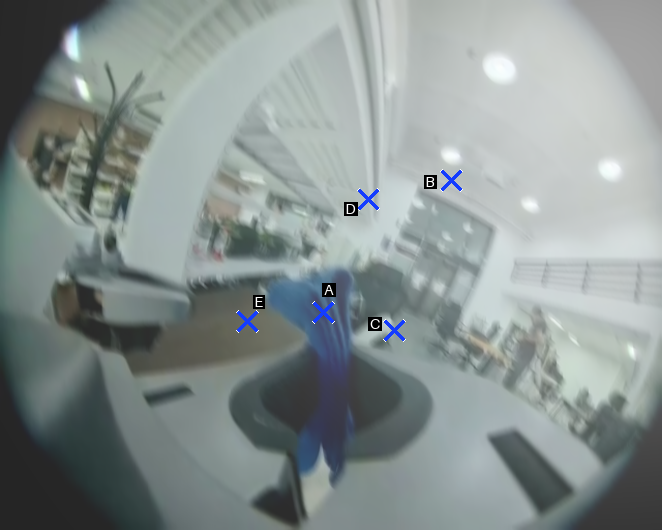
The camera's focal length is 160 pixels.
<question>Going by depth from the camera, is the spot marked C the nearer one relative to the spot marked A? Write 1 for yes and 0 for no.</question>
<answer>0</answer>
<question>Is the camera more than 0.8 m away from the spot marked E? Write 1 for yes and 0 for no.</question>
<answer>0</answer>
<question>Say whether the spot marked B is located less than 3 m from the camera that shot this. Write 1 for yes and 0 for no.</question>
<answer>0</answer>
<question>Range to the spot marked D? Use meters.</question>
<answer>3.22</answer>
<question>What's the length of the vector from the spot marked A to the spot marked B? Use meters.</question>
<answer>6.65</answer>
